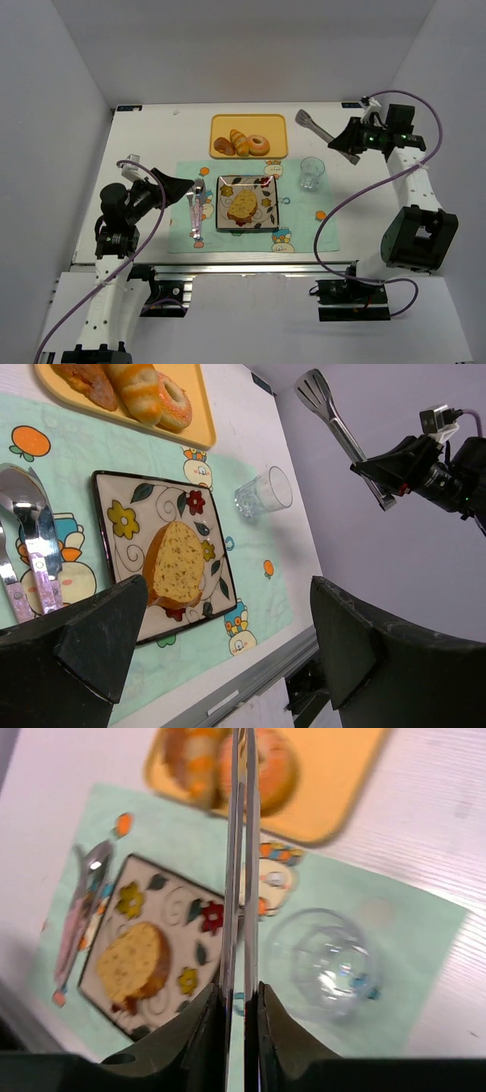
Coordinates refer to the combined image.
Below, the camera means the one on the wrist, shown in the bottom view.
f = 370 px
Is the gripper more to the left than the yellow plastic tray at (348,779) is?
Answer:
Yep
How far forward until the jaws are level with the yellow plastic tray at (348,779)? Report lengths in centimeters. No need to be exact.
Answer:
28 cm
